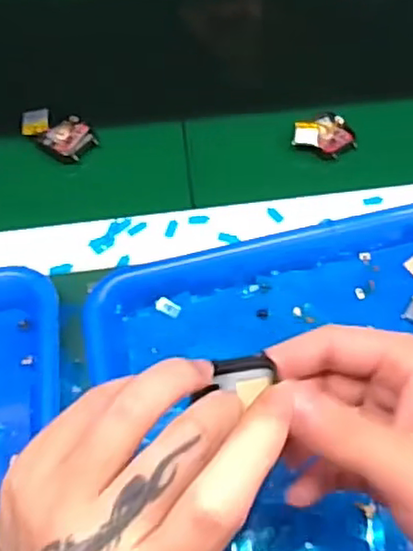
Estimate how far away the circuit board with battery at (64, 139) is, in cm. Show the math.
Endpoints: (28, 111), (87, 152)
Physical size ~ 5.9 cm
Size in pixels = sqrt((87 - 28)**2 + (152 - 111)**2) = 72 px
Focal length ~ 620 px
Depth = focal length * physical size / size in pixels = 620 * 5.9 / 72 = 50.8 cm
